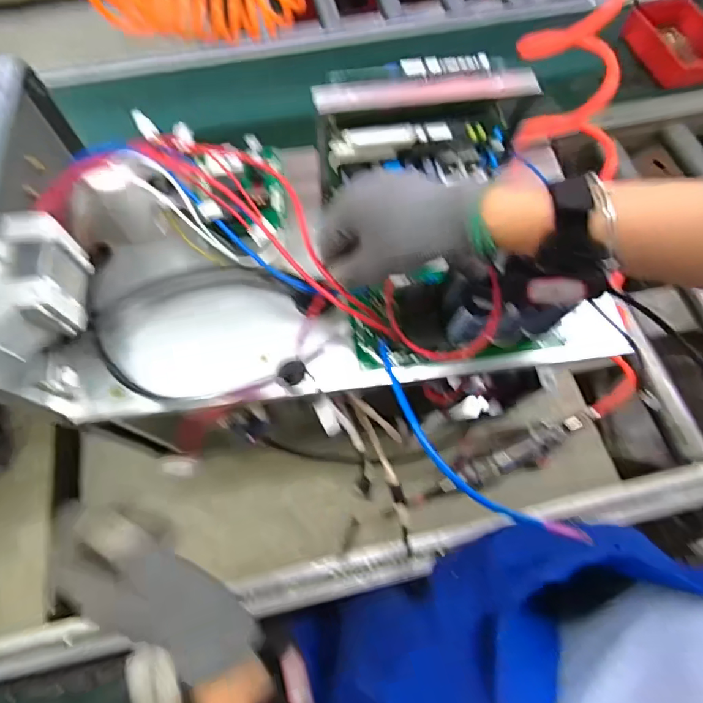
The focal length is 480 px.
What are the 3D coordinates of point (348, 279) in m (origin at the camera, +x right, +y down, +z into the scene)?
(-0.003, -0.058, 0.366)

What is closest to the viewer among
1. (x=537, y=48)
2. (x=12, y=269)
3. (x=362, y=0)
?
(x=12, y=269)

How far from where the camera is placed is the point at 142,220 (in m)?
0.437

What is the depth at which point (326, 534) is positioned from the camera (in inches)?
25.25

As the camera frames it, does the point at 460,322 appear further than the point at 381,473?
No

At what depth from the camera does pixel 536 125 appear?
521 mm

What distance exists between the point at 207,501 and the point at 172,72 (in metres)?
0.769

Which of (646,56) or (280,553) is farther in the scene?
(646,56)

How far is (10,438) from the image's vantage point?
0.635 m

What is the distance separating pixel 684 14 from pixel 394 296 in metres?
1.043

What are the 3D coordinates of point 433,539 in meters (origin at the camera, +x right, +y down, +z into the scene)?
(0.102, 0.231, 0.635)

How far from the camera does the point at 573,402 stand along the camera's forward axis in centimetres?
68.6

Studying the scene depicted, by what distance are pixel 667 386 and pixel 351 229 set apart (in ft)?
2.063

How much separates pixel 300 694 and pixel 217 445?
12.70 inches

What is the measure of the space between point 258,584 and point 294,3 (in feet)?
2.344

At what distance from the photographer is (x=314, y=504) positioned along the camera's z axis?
0.651m

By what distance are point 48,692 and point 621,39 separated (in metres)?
1.471

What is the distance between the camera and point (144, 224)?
44.1 cm

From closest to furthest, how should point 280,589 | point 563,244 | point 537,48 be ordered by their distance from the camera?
point 563,244
point 537,48
point 280,589

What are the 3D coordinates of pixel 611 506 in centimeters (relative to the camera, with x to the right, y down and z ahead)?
(33.0, 19.2, 65.0)

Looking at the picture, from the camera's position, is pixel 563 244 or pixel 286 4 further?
pixel 286 4

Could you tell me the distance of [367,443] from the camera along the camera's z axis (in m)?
0.580

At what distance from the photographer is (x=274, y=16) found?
527mm
